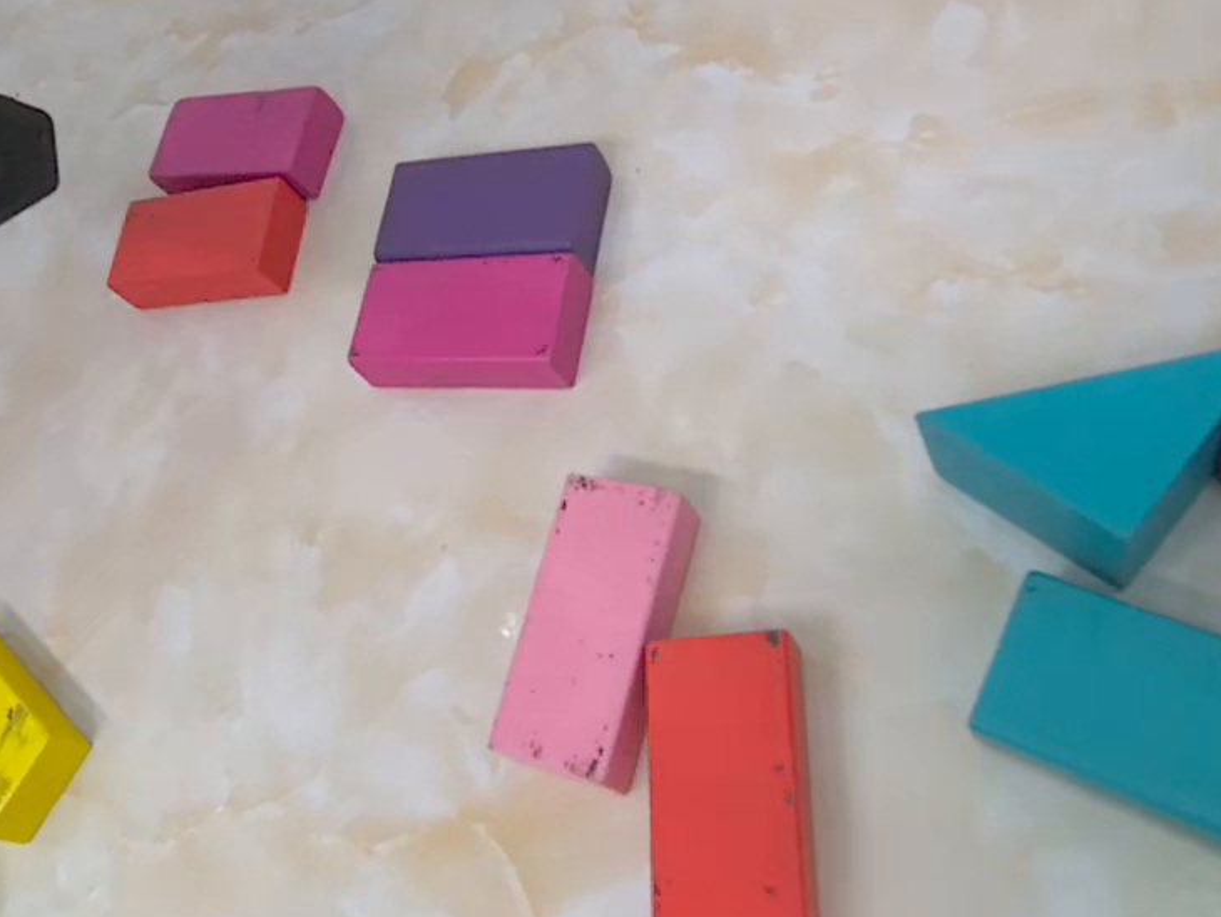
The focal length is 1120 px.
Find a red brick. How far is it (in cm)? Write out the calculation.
Location: (728, 804)
Opposite edges: (651, 818), (811, 805)
Size in the image = sqrt((811 - 651)^2 + (818 - 805)^2) = 161 px
Physical size: about 3.1 cm
Depth = focal length * physical size / size in the image = 1120 * 3.1 / 161 = 21.6 cm
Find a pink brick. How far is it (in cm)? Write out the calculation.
Location: (591, 628)
Opposite edges: (558, 772), (639, 483)
Size in the image = sqrt((639 - 558)^2 + (772 - 483)^2) = 300 px
Physical size: about 6.0 cm
Depth = focal length * physical size / size in the image = 1120 * 6.0 / 300 = 22.4 cm
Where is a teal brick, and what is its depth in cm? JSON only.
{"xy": [1200, 732], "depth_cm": 18.5}
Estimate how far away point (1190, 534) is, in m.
0.210
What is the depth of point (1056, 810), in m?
0.205
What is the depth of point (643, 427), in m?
0.269
